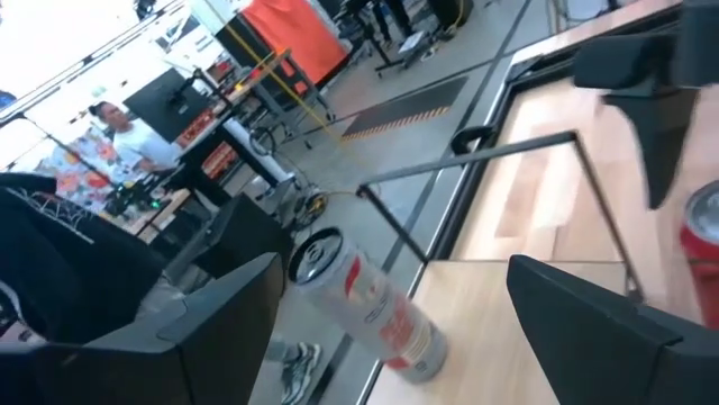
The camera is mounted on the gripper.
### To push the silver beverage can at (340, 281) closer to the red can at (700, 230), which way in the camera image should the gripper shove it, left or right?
right

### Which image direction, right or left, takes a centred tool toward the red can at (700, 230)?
right

